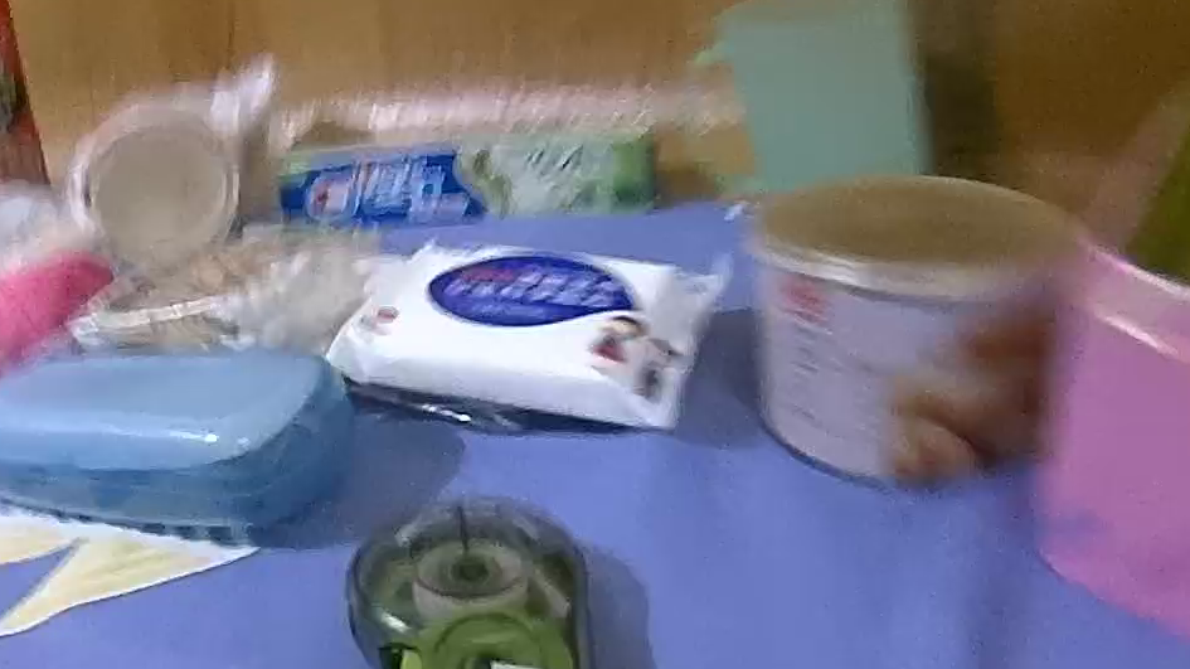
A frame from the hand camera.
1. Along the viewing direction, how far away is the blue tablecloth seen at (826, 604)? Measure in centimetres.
Roughly 17.8 centimetres
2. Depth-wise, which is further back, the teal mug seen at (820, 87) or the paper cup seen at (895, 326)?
The teal mug
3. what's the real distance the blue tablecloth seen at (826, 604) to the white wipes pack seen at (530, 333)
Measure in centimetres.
Roughly 11.0 centimetres
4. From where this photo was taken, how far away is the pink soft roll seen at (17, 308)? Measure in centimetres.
Roughly 29.3 centimetres
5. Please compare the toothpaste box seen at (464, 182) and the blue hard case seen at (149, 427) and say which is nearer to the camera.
The blue hard case
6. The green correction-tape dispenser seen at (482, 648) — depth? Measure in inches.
Roughly 5.8 inches
